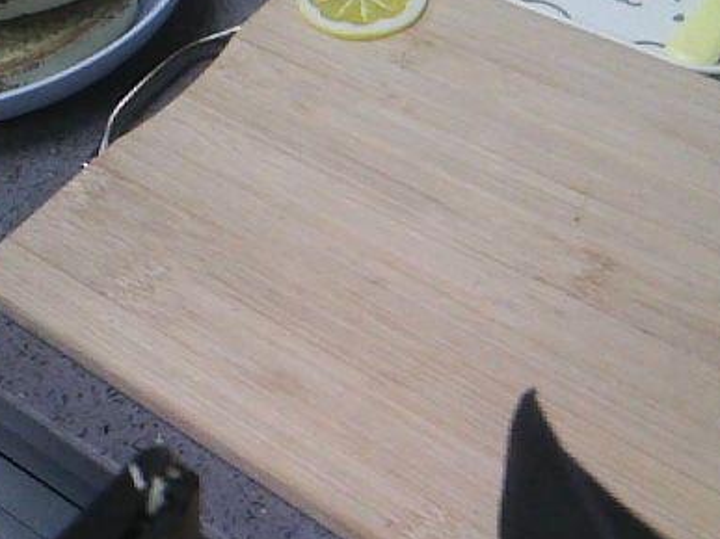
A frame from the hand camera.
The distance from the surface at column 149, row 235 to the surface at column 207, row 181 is 3.2 centimetres.
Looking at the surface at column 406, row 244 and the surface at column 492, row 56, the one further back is the surface at column 492, row 56.
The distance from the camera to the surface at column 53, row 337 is 31.5 centimetres.
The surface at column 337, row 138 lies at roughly 36.4 centimetres from the camera.
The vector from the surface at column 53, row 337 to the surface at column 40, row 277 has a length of 2.4 centimetres.
